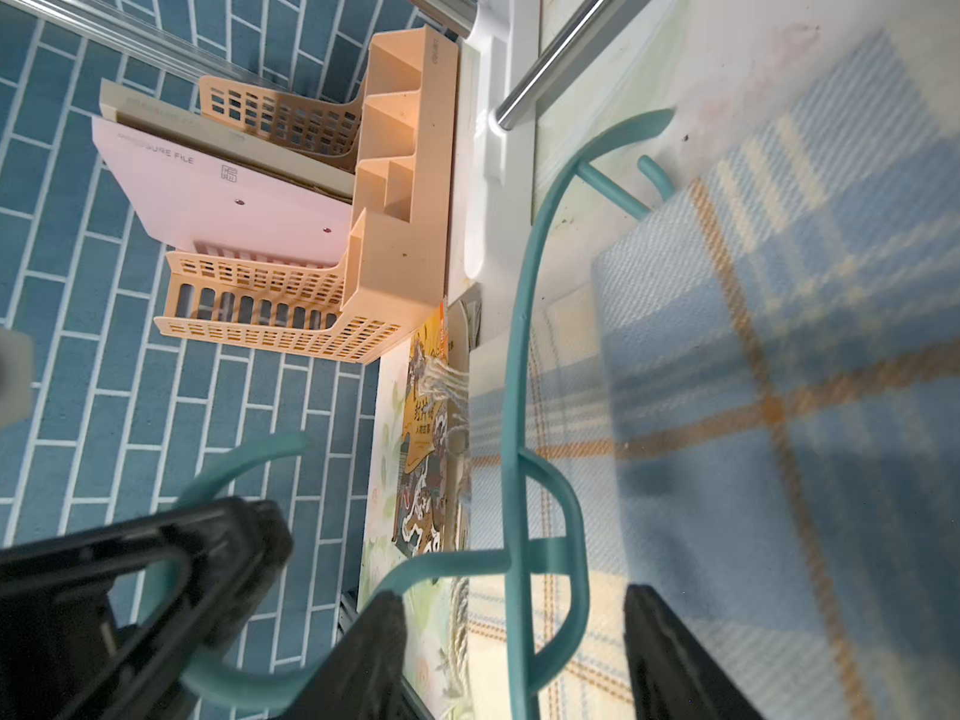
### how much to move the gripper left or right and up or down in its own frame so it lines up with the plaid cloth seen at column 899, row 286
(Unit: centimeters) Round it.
9 centimeters right, then 6 centimeters up

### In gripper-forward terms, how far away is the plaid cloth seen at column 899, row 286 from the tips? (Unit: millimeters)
approx. 33 millimeters

